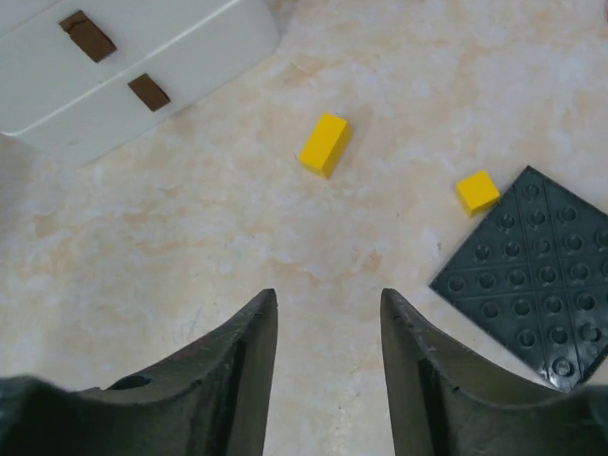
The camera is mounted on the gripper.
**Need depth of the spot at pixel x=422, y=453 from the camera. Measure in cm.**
8.4 centimetres

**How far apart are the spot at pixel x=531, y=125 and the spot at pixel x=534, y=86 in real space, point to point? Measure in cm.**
3.8 centimetres

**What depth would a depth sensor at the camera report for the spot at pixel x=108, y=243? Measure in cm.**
44.8 centimetres

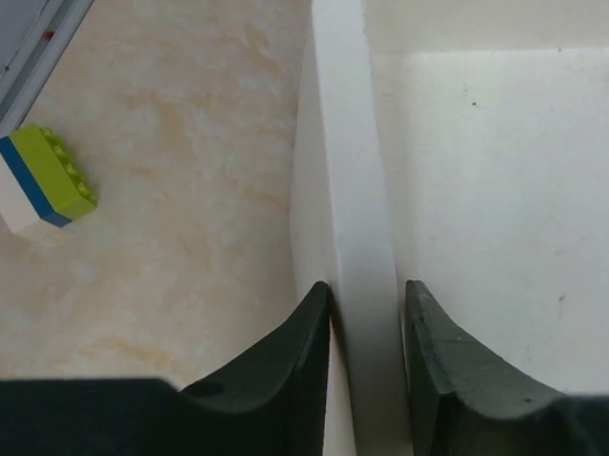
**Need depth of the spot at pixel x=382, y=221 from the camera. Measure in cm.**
13.2 centimetres

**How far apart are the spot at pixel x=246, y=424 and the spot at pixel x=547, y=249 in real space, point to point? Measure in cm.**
15.7 centimetres

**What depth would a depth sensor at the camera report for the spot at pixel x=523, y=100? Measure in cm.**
18.1 centimetres

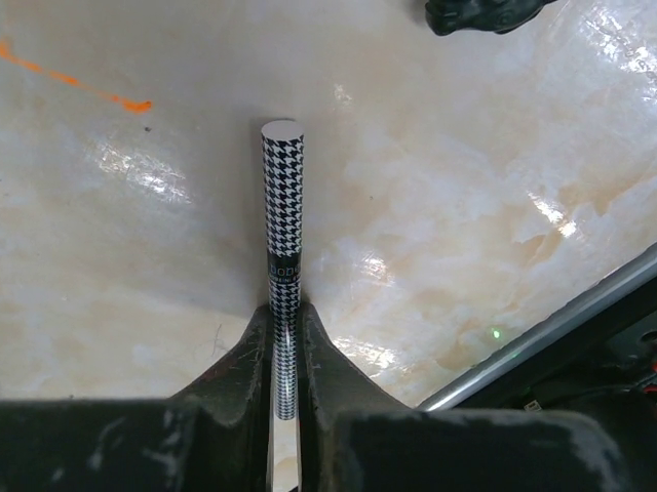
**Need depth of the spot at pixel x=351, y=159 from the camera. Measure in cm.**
11.0 centimetres

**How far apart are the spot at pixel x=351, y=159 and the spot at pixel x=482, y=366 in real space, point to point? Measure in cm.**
12.1 centimetres

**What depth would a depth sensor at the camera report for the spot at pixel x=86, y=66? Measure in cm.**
8.4 centimetres

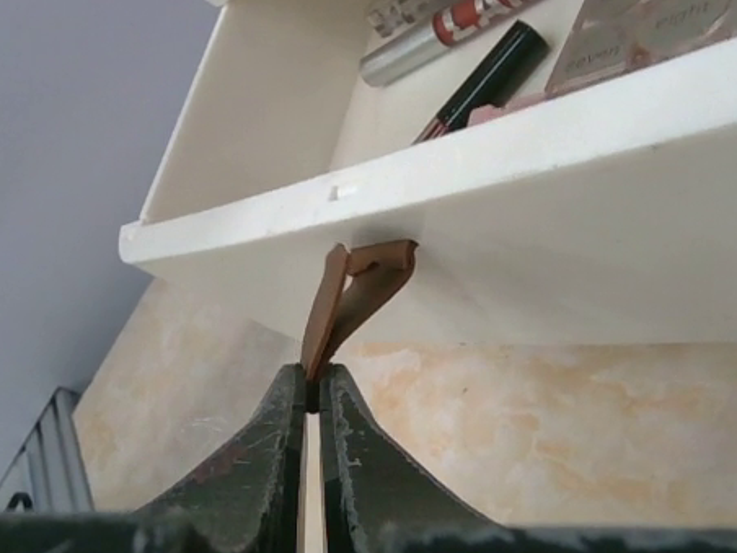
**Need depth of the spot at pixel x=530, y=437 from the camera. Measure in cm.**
27.1 centimetres

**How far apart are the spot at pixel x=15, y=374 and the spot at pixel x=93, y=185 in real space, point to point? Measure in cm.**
19.9 centimetres

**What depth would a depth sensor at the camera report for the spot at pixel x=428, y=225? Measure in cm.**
14.7 centimetres

